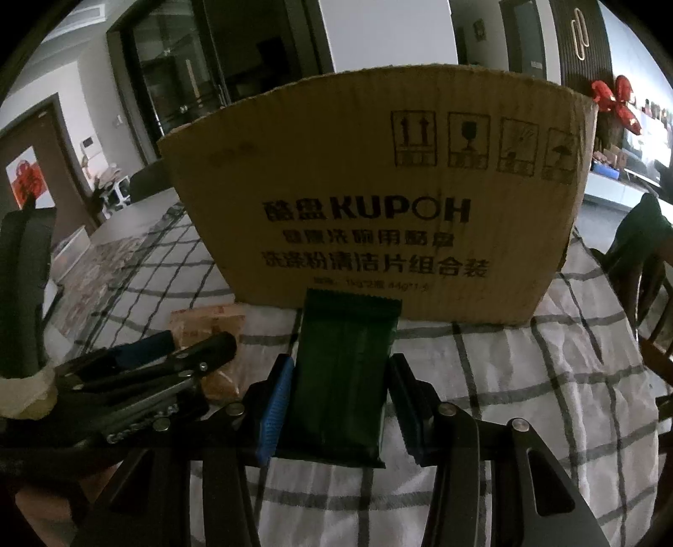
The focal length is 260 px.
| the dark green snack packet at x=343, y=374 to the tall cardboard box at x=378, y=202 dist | 79 mm |
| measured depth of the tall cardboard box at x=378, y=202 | 111 mm |
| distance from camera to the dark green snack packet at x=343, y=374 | 114 mm |
